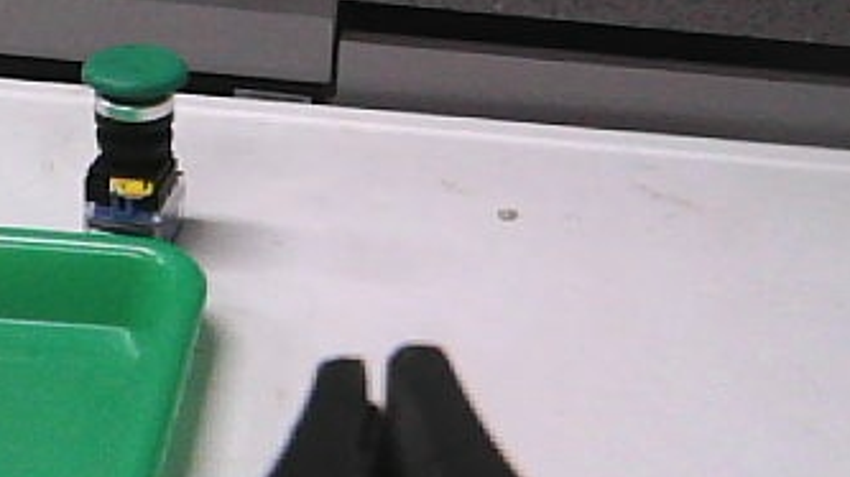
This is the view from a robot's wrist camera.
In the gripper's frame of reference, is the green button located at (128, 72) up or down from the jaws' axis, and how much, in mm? Move the gripper 80 mm down.
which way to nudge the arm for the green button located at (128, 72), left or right I'm going with left.
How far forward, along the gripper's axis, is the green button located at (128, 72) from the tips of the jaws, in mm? It's 343 mm.
